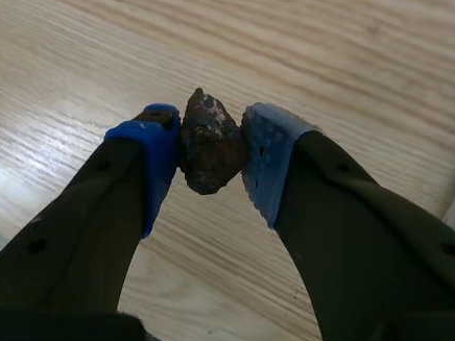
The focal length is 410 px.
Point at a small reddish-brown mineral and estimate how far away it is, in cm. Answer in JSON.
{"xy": [215, 154], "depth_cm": 12.8}
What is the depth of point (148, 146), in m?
0.110
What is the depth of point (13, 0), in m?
0.185
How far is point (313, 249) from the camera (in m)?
0.105
